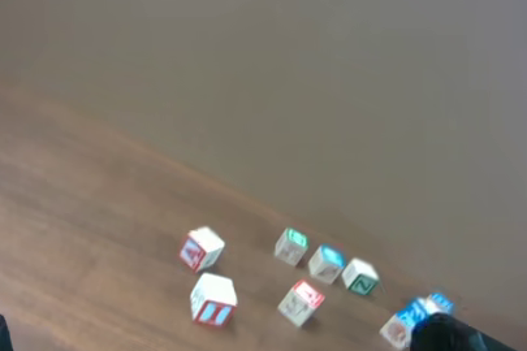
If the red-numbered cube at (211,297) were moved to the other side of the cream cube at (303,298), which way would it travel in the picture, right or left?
right

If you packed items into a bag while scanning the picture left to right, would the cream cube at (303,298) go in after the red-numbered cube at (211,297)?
yes

